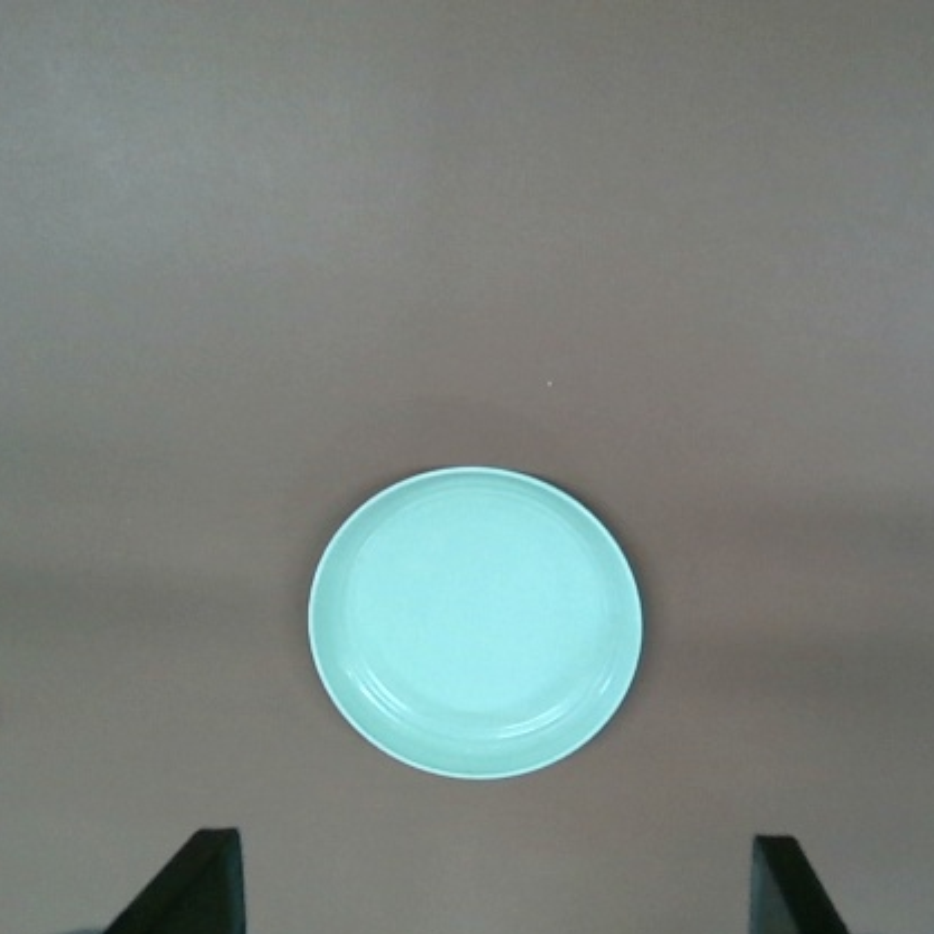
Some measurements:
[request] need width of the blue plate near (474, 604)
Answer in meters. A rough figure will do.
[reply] 0.20 m
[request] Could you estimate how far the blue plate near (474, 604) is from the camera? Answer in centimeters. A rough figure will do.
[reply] 53 cm
